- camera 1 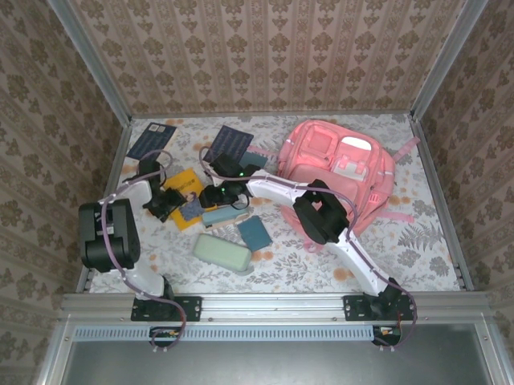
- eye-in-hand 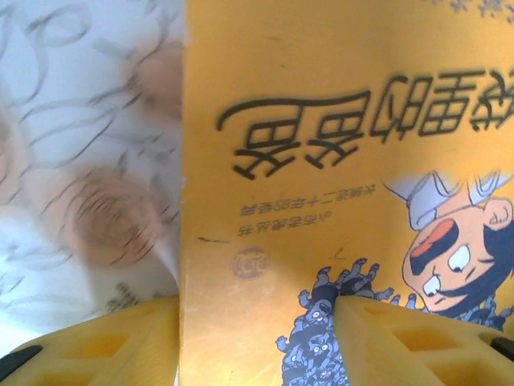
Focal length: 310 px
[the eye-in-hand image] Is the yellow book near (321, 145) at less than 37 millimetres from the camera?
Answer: no
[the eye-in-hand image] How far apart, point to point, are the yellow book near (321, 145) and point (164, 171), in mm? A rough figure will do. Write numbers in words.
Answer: thirty-nine millimetres
